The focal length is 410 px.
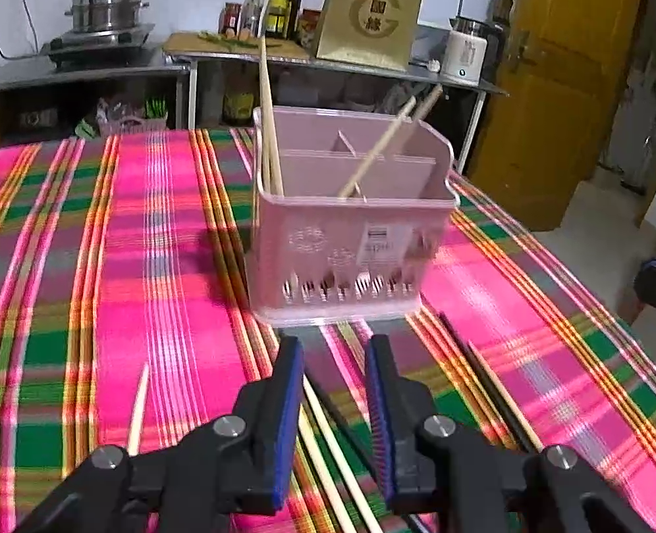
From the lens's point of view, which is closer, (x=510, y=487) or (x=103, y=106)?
(x=510, y=487)

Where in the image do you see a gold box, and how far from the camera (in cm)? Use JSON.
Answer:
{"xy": [371, 16], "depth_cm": 104.4}

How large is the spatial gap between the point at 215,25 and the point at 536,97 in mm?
1342

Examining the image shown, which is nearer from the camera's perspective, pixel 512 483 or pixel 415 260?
pixel 512 483

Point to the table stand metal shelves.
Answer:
[87,81]

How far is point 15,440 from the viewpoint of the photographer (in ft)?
0.603

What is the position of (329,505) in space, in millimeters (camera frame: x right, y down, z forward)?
(1, 140, 207)

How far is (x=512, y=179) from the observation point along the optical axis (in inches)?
66.68

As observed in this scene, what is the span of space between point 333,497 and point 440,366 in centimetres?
13.7

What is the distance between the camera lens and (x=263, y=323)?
30.9 centimetres

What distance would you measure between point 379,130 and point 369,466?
260mm

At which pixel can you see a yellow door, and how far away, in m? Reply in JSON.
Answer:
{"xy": [555, 35], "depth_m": 1.273}

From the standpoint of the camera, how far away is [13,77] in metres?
0.831

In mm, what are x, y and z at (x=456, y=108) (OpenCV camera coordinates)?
(537, -653, 1536)

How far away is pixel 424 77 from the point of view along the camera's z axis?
1193 mm

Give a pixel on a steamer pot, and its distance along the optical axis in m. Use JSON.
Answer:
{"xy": [107, 6], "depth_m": 0.907}

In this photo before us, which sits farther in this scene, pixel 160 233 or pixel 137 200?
pixel 137 200

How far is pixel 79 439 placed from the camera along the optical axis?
201 mm

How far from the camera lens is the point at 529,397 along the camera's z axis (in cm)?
28.5

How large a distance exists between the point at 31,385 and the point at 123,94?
3.679ft

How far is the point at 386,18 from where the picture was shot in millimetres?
1054

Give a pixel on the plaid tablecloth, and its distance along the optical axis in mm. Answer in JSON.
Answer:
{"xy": [41, 292], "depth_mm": 282}

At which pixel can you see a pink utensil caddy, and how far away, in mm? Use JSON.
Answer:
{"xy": [351, 246], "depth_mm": 283}
